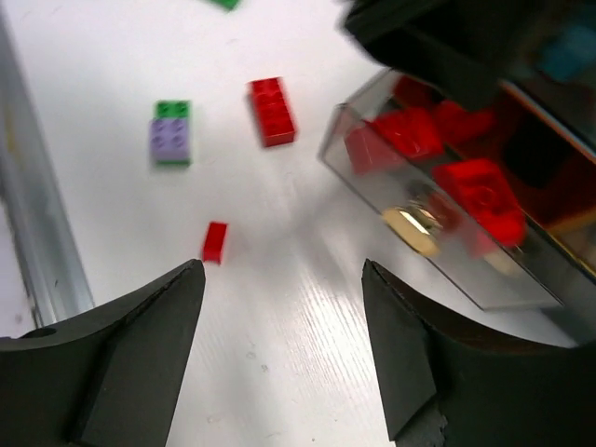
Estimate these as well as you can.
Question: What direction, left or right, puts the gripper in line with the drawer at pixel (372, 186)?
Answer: right

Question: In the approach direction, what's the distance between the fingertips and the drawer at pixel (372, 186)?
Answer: 9.4 centimeters

